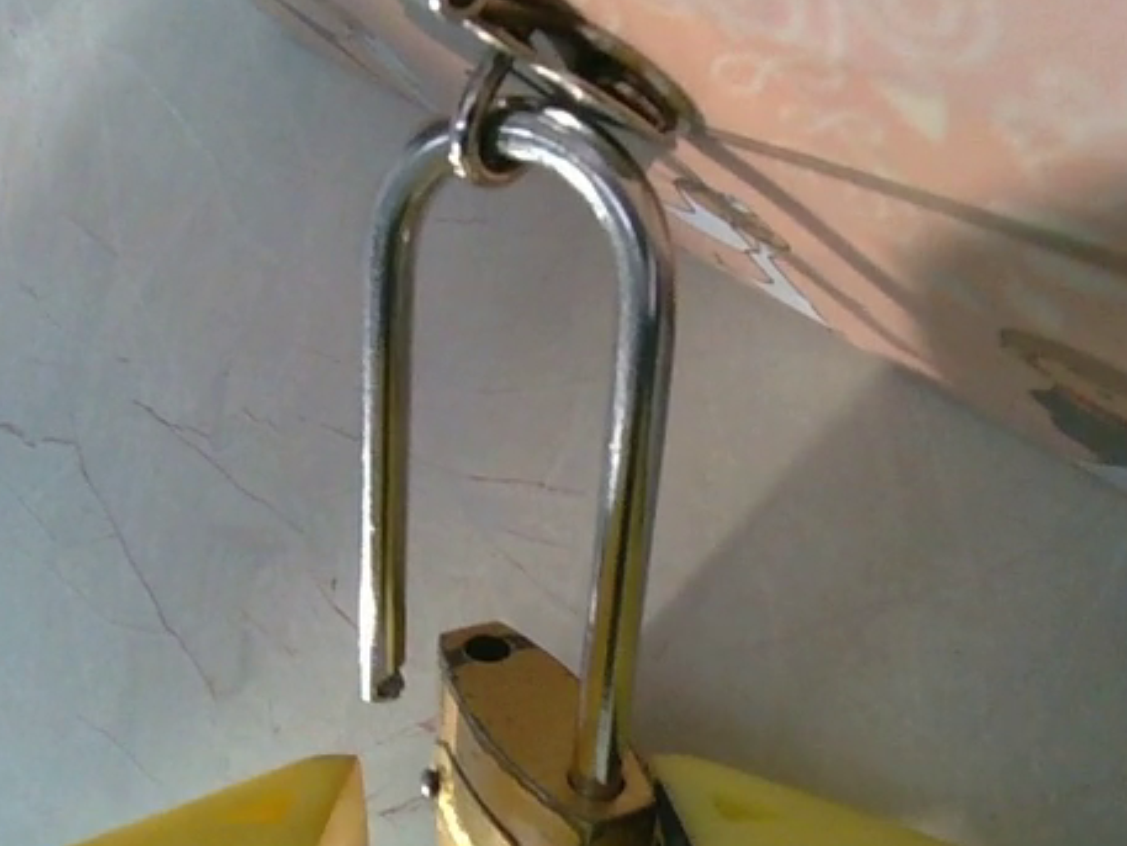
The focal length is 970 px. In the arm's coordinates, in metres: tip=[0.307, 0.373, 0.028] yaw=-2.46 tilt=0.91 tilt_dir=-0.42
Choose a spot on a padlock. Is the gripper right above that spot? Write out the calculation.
Padlock: pixel (536, 827)
Where the gripper would land: (502, 798)
Error right in the image ≈ 0.007 m
Error up in the image ≈ -0.002 m
Image right, in the arm's axes = (cos(yaw), sin(yaw)) = (cos(-2.46), sin(-2.46)) = (-0.777, -0.630)
Image up, in the arm's axes = (-sin(yaw), cos(yaw)) = (0.630, -0.777)
Move = error right × image right + error up × image up = 0.007 × (-0.777, -0.630) + (-0.002) × (0.630, -0.777) = (-0.007, -0.003) m
Target = tip + move = (0.307, 0.373) + (-0.007, -0.003) = (0.300, 0.370) m
Distance to move = √((-0.007)² + (-0.003)²) = 0.008 m
Lined up (within 0.02 m)? 0.008 < 0.02, so yes
